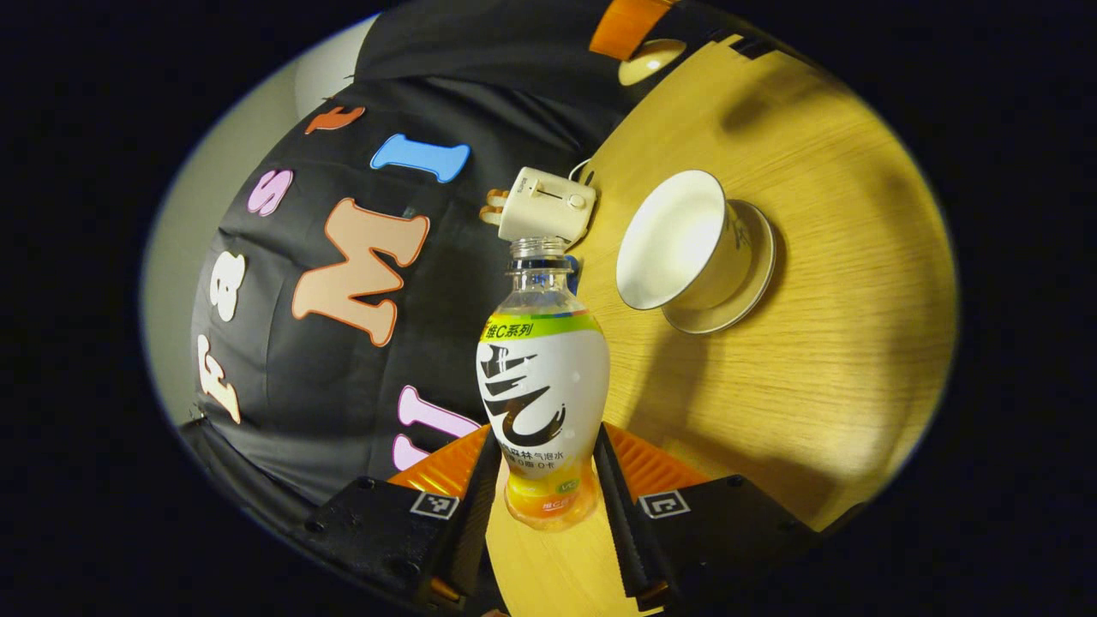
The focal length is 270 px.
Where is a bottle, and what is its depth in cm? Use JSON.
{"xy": [542, 352], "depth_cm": 9.4}
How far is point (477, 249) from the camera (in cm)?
64.4
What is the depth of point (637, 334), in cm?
21.7
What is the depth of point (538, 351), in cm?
9.4
